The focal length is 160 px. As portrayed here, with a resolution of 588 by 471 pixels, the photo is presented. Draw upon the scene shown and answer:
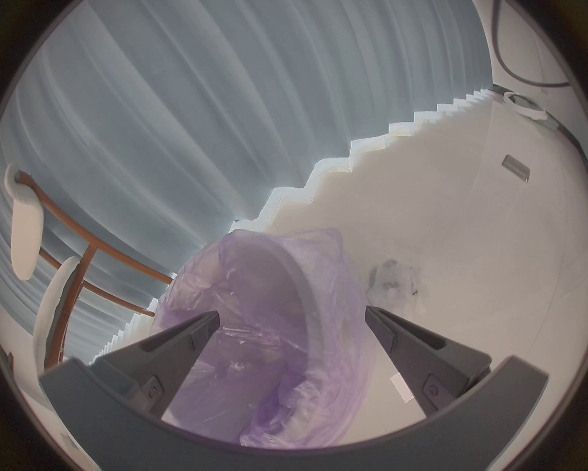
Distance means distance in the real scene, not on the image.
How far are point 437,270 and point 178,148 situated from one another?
65.3 cm

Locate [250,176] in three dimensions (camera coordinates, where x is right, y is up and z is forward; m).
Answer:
(-0.133, 0.181, 0.463)

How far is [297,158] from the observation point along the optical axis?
0.448 meters

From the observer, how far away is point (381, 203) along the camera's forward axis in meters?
0.373

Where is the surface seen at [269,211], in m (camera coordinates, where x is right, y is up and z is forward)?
(-0.085, 0.085, 0.558)

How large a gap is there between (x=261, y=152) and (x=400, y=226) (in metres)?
0.434

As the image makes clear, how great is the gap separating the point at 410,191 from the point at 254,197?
0.452 meters

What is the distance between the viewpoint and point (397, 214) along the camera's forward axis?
33.8cm

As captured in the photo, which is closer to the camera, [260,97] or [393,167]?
[260,97]

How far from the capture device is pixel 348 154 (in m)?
0.505

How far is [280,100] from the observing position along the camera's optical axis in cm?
34.0

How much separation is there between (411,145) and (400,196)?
257mm

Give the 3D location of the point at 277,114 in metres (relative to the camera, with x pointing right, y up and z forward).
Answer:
(-0.042, 0.308, 0.347)

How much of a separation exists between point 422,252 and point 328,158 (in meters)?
0.443

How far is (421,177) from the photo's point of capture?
1.153ft

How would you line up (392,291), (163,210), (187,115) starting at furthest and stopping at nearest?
(163,210) → (187,115) → (392,291)

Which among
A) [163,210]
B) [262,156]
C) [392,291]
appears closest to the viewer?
[392,291]

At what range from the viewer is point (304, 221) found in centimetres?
46.0

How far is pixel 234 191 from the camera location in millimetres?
435

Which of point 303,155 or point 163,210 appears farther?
point 303,155

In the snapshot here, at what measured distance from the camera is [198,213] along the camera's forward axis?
450 mm

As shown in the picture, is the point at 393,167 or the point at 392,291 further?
the point at 393,167

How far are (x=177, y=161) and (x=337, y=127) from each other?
49.2cm
